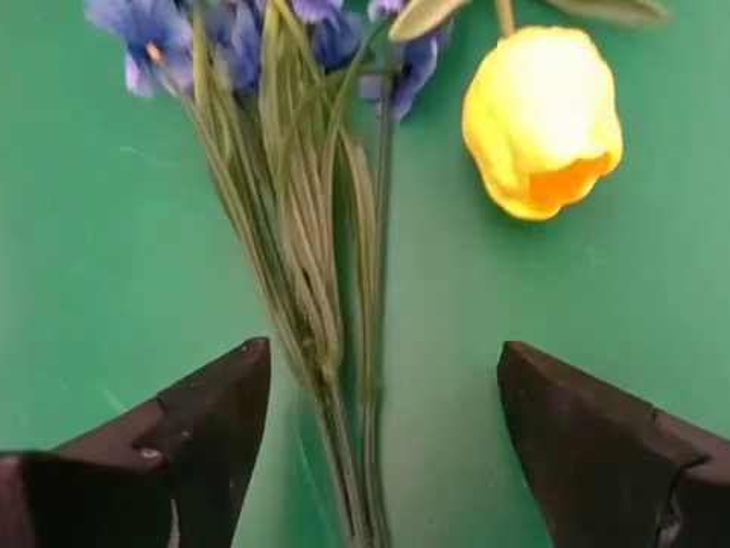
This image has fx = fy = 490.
1. In the wrist view, how should the gripper be shifted to sit in line with the yellow tulip bud seen at x=540, y=117, in millimetres? Leave out the unit. Positive means left and down.
[-37, -52]
2. What's the approach-axis offset to the yellow tulip bud seen at x=540, y=117 from the fingertips, in millimetres? Leave out the unit.
21
